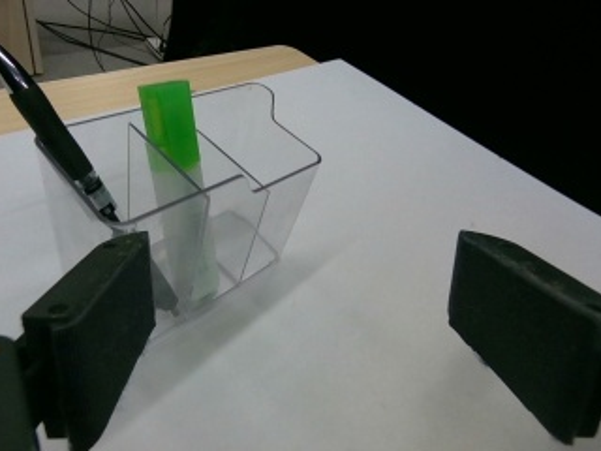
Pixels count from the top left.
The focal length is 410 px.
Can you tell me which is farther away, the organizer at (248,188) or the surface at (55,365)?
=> organizer at (248,188)
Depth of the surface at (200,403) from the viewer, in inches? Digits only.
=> 7.8
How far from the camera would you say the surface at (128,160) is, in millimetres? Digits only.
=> 193
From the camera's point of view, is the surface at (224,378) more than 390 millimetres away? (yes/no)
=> No.
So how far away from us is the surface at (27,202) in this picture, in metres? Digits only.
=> 0.253
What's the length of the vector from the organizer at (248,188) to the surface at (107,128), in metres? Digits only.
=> 0.069
